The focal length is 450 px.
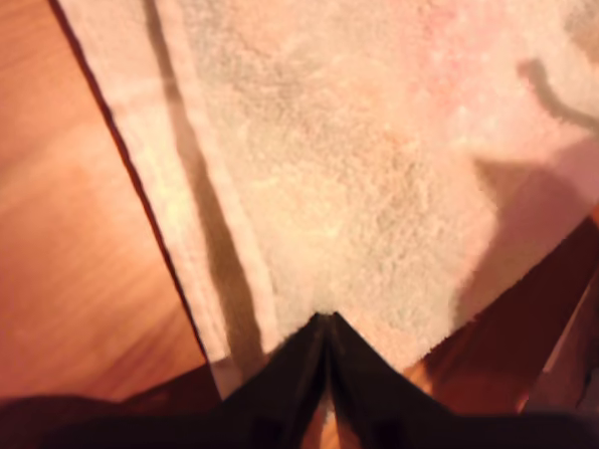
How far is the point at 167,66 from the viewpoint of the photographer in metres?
0.113

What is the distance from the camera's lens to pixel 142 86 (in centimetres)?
11.1

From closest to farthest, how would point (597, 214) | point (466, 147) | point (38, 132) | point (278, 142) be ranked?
point (38, 132) < point (278, 142) < point (466, 147) < point (597, 214)

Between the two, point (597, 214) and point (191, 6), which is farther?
point (597, 214)

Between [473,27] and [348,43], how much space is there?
67 mm

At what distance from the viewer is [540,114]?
19.6 centimetres

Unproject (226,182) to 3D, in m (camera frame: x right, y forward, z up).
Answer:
(-0.019, 0.120, 0.011)

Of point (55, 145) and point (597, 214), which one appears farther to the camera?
point (597, 214)

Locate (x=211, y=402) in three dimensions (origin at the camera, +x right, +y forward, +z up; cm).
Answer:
(-2.2, 11.6, -4.5)

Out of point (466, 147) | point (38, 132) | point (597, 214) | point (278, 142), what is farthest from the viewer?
point (597, 214)

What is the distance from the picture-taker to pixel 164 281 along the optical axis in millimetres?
112

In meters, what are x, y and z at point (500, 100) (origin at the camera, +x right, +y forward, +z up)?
(0.082, 0.186, 0.051)

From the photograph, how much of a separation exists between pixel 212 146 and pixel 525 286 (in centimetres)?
14.8

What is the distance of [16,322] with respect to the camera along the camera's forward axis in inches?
3.79

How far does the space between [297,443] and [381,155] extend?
0.093 m

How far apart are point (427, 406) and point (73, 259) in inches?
3.14

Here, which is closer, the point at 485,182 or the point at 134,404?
the point at 134,404

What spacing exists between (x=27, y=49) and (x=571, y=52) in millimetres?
219

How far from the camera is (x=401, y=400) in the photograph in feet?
0.269

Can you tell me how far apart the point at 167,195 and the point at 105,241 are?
0.018m

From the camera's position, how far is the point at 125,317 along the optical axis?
0.352ft

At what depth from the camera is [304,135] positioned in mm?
134

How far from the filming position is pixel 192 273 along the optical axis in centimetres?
11.4
